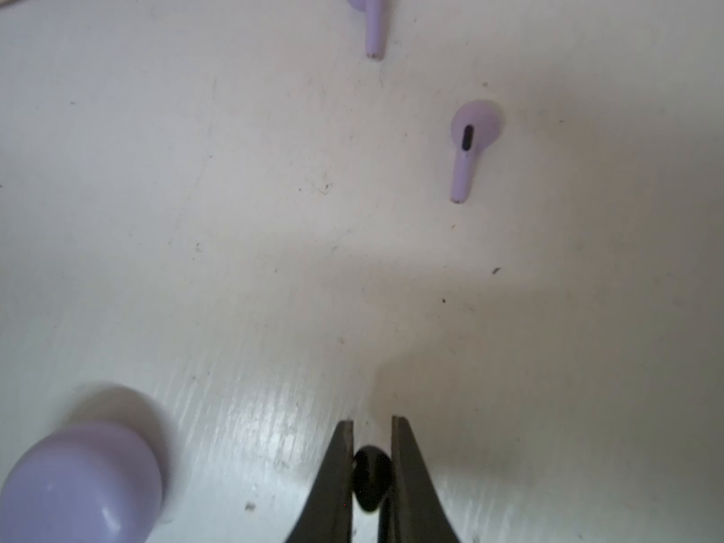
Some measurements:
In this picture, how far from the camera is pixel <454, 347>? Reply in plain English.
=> Depth: 0.111 metres.
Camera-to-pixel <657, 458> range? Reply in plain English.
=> Roughly 0.105 metres from the viewpoint.
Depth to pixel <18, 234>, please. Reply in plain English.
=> The depth is 0.122 metres.
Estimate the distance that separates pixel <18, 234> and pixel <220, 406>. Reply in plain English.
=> I'd say 0.100 metres.
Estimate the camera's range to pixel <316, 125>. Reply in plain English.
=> Around 0.115 metres.
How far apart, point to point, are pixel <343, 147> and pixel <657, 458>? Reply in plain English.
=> That's roughly 0.153 metres.
